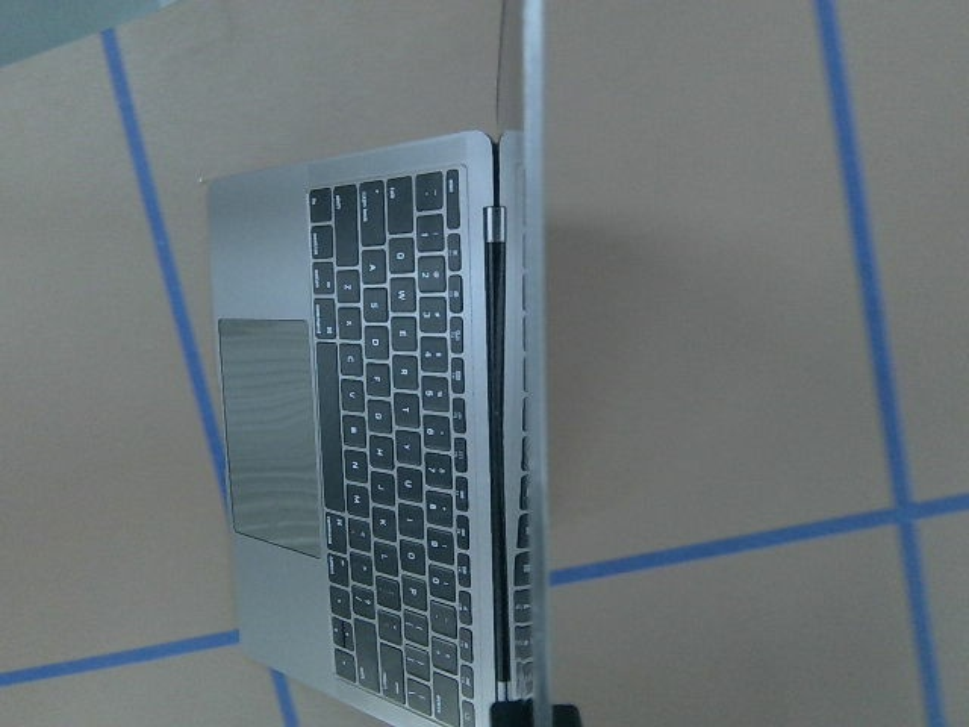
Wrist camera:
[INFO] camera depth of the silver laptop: 37.0 cm
